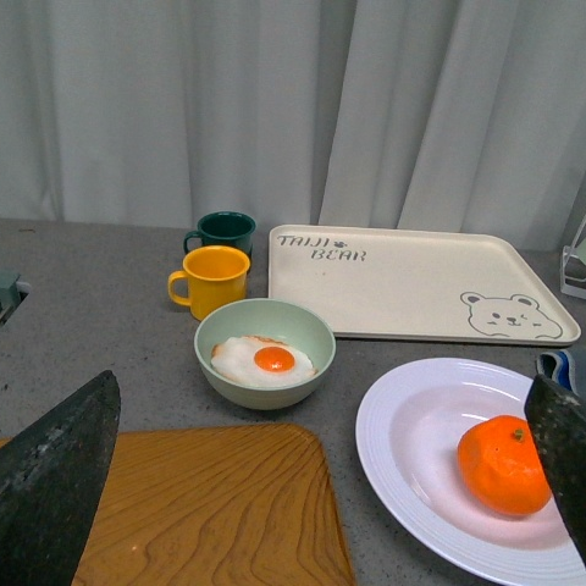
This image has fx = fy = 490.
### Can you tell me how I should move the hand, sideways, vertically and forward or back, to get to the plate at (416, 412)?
The plate at (416, 412) is 12.2 cm right, 24.7 cm down and 25.8 cm forward.

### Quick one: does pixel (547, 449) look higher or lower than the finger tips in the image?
In the image, pixel (547, 449) appears lower than the finger tips.

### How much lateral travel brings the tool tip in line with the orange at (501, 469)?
15.7 cm right or so.

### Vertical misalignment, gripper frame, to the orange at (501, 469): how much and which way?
About 21.9 cm down.

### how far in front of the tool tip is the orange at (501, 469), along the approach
Around 16.7 cm forward.

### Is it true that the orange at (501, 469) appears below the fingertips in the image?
Yes.

